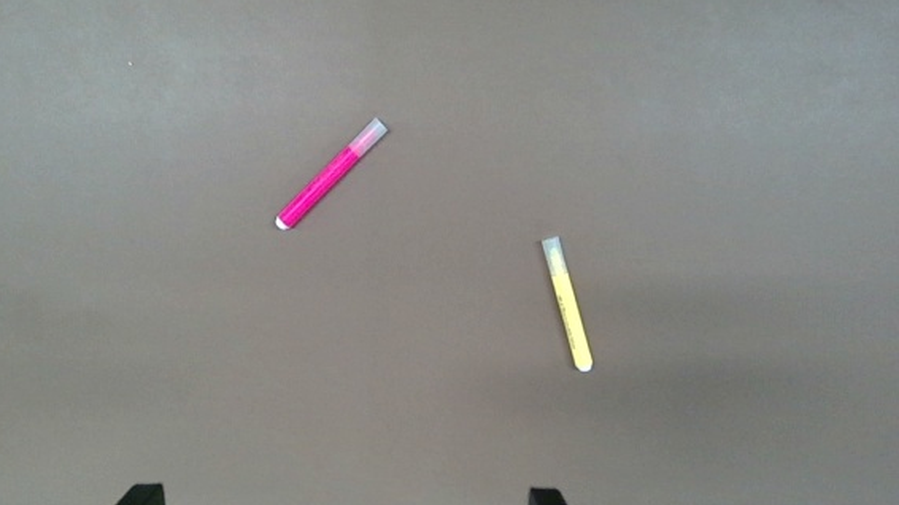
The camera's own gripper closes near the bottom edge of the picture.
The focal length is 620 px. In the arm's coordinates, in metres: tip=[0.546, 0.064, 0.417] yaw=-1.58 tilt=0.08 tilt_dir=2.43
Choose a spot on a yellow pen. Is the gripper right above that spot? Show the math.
Yellow pen: at (566, 302)
Spot straight below the gripper: (400, 264)
Offset right in the image ≈ 0.155 m
Offset up in the image ≈ -0.037 m
Image right, in the arm's axes = (cos(yaw), sin(yaw)) = (cos(-1.58), sin(-1.58)) = (-0.009, -1.000)
Image up, in the arm's axes = (-sin(yaw), cos(yaw)) = (1.000, -0.009)
Move = offset right × image right + offset up × image up = 0.155 × (-0.009, -1.000) + (-0.037) × (1.000, -0.009) = (-0.038, -0.155) m
Goal = tip + move = (0.546, 0.064) + (-0.038, -0.155) = (0.508, -0.091) m
Length of the move = √((-0.038)² + (-0.155)²) = 0.160 m
Lined up (within 0.02 m)? 0.160 ≥ 0.02, so no
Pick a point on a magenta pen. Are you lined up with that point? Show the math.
Magenta pen: at (331, 177)
Spot straight below the gripper: (400, 264)
Offset right in the image ≈ -0.063 m
Offset up in the image ≈ 0.081 m
Image right, in the arm's axes = (cos(yaw), sin(yaw)) = (cos(-1.58), sin(-1.58)) = (-0.009, -1.000)
Image up, in the arm's axes = (-sin(yaw), cos(yaw)) = (1.000, -0.009)
Move = offset right × image right + offset up × image up = -0.063 × (-0.009, -1.000) + 0.081 × (1.000, -0.009) = (0.082, 0.062) m
Goal = tip + move = (0.546, 0.064) + (0.082, 0.062) = (0.628, 0.126) m
Length of the move = √(0.082² + 0.062²) = 0.103 m
Lined up (within 0.02 m)? 0.103 ≥ 0.02, so no
